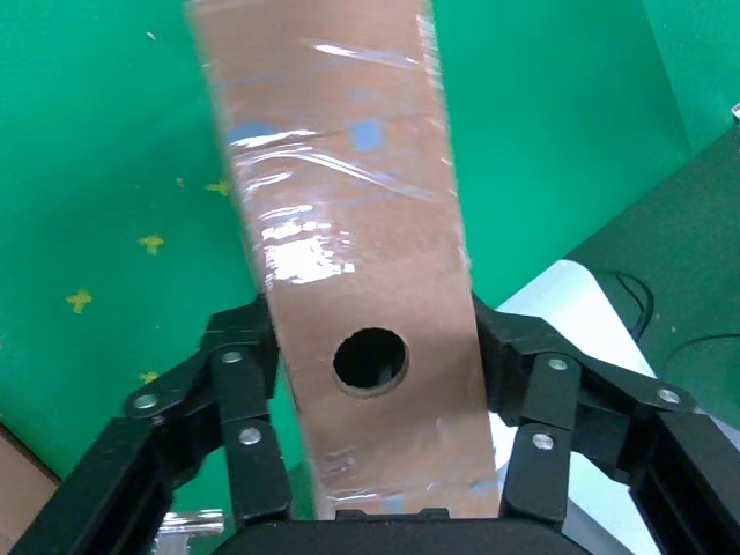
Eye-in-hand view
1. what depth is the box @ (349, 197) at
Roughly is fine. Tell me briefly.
Measured from the camera, the box @ (349, 197) is 130 mm away.
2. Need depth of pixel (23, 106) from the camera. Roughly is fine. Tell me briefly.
The distance between the lens and pixel (23, 106) is 275 mm.
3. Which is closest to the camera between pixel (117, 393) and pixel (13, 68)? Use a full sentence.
For pixel (117, 393) versus pixel (13, 68), closer to the camera is pixel (13, 68).
